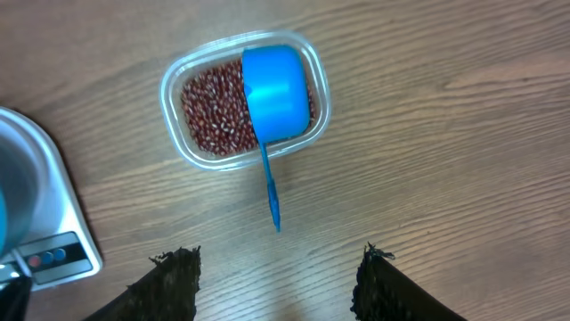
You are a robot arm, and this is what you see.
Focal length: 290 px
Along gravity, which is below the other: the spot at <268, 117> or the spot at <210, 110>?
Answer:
the spot at <210, 110>
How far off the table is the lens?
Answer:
356mm
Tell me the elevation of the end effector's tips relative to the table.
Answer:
267mm
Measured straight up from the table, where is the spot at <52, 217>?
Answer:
22mm
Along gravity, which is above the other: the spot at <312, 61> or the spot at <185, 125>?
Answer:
the spot at <312, 61>
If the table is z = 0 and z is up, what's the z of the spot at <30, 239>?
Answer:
21mm
